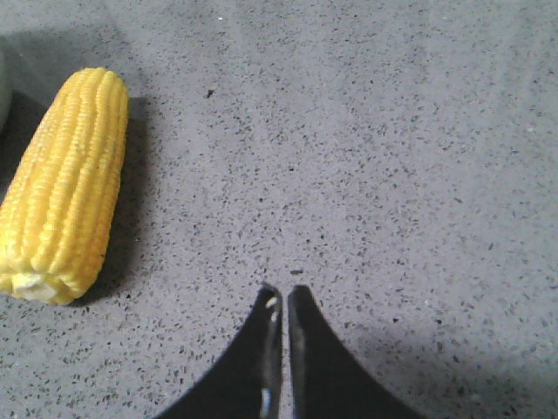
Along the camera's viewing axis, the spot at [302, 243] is 21.9 cm out.
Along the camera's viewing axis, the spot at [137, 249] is 23.4 cm out.
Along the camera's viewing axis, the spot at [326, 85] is 29.1 cm out.
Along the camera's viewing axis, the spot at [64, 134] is 23.0 cm out.
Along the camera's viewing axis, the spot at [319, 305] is 19.8 cm out.
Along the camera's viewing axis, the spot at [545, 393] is 16.2 cm out.
